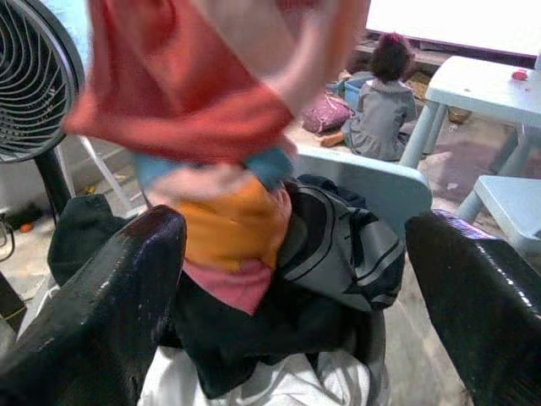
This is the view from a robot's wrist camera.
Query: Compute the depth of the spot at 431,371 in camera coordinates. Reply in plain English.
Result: The range from the camera to the spot at 431,371 is 874 mm.
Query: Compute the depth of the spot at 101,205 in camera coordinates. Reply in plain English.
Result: The range from the camera to the spot at 101,205 is 380 mm.
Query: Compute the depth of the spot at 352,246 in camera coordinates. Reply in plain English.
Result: The range from the camera to the spot at 352,246 is 233 mm.
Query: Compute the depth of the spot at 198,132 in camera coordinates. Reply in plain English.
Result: The range from the camera to the spot at 198,132 is 159 mm.
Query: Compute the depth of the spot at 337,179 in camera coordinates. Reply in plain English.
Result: The range from the camera to the spot at 337,179 is 415 mm.
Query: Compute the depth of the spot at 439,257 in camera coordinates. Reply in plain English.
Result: The range from the camera to the spot at 439,257 is 84 mm.
